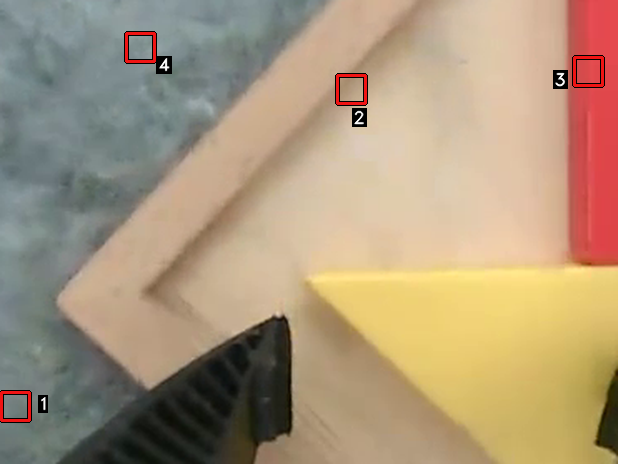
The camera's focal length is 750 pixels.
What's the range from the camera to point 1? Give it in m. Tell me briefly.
Seen from the camera, point 1 lies at a depth of 0.131 m.
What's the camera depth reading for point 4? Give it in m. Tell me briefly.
The distance from the camera to point 4 is 0.129 m.
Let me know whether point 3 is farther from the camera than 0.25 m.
No.
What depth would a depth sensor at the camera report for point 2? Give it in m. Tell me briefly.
The camera sees point 2 at a depth of 0.127 m.
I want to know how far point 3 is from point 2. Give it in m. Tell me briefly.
Taking depth into account, point 3 and point 2 are 0.039 m apart.
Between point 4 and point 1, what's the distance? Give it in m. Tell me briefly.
The segment joining point 4 and point 1 has a length of 0.065 m.
